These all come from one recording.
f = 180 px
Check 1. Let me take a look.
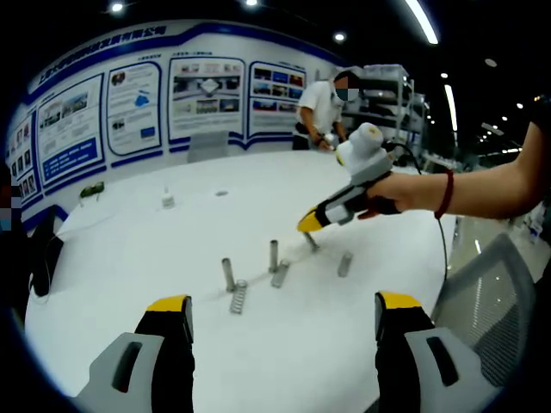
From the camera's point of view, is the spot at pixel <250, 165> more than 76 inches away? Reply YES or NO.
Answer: NO.
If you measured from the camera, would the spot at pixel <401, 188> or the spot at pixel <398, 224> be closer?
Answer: The spot at pixel <401, 188>.
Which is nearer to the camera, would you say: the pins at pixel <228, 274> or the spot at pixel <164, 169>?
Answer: The pins at pixel <228, 274>.
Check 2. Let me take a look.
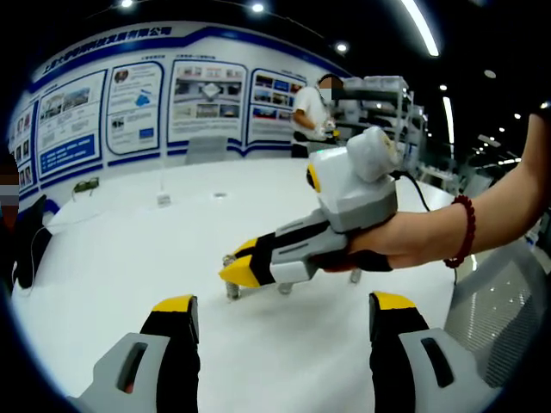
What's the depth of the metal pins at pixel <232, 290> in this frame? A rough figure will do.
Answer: 8 inches.
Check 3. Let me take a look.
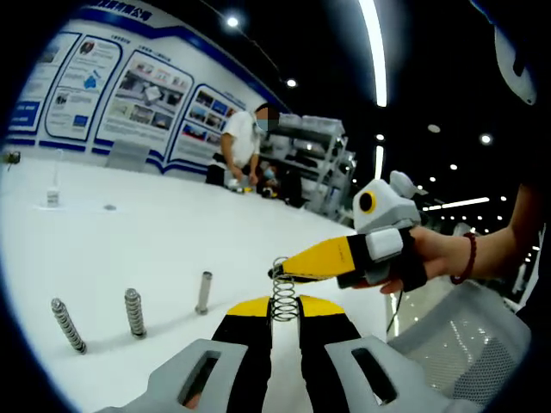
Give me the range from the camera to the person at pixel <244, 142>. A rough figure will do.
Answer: 60 inches.
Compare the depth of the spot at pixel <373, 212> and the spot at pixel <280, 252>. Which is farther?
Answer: The spot at pixel <280, 252>.
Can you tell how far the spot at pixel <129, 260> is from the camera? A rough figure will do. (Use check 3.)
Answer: 8 inches.
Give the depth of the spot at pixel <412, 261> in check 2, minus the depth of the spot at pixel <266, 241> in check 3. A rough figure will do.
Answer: -16 inches.
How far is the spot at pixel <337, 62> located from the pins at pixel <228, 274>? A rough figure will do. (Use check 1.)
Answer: 151 inches.
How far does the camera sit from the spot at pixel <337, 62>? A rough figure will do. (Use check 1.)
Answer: 97 inches.
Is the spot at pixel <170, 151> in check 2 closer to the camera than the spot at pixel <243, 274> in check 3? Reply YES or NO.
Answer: NO.
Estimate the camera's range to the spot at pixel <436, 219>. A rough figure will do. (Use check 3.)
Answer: 182 inches.
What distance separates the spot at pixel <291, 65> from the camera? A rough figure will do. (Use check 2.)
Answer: 83 inches.
